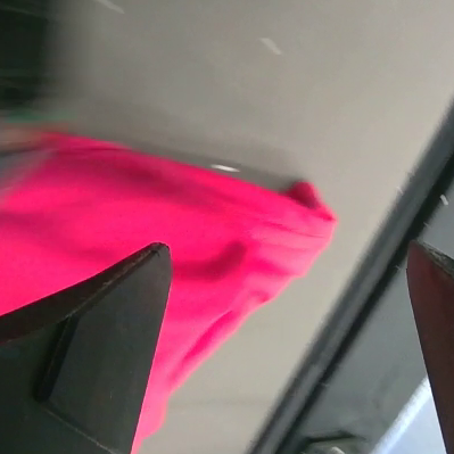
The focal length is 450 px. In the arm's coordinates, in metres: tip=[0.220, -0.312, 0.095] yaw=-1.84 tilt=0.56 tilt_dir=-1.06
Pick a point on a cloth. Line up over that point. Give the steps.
Cloth: pixel (99, 200)
Spot straight below the gripper: (220, 164)
Offset right in the image ≈ -0.056 m
Offset up in the image ≈ -0.004 m
Image right, in the arm's axes = (cos(yaw), sin(yaw)) = (cos(-1.84), sin(-1.84)) = (-0.266, -0.964)
Image up, in the arm's axes = (-sin(yaw), cos(yaw)) = (0.964, -0.266)
Move = offset right · image right + offset up · image up = -0.056 · (-0.266, -0.964) + (-0.004) · (0.964, -0.266) = (0.011, 0.055) m
New position = tip + move = (0.220, -0.312) + (0.011, 0.055) = (0.231, -0.257) m
Distance to move = √(0.011² + 0.055²) = 0.056 m
Lined up already (within 0.02 m)? 0.056 ≥ 0.02, so no
